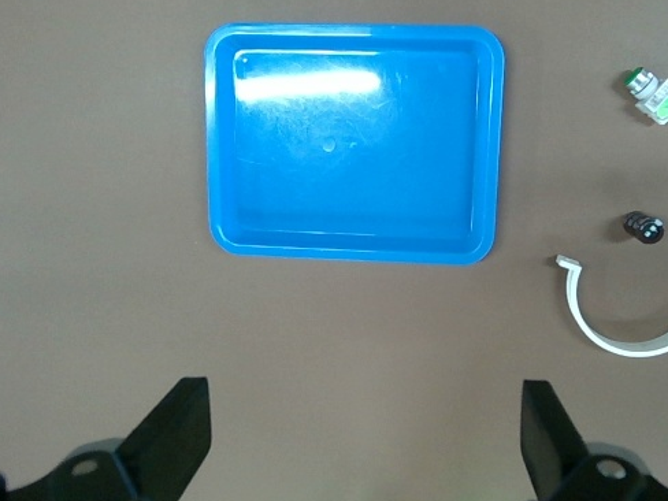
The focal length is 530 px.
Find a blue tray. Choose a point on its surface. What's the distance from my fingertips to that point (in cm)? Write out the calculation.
Where the fingertips would meet: pixel (365, 410), depth ≈ 16.4 cm
Blue tray: pixel (353, 136), depth ≈ 62.4 cm
Ahead = object depth - fingertip depth = 62.4 - 16.4 = 46.0 cm
Right of the fingertips ≈ -4.2 cm
Down from the fingertips ≈ -14.9 cm
Straight-line distance = √(ahead² + right² + down²) = √(46.0² + (-4.2)² + (-14.9)²) = 48.5 cm
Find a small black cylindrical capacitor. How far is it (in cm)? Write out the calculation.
Position in the image: (642, 225)
Edge pixels: (624, 219), (663, 235)
Apparent size = √((663 - 624)² + (235 - 219)²) = 42 px
Physical size ≈ 4.6 cm
Depth = focal length · physical size / apparent size = 530 · 4.6 / 42 = 58.0 cm
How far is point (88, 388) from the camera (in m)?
0.70
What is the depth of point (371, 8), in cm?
59.9
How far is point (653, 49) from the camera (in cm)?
58.6
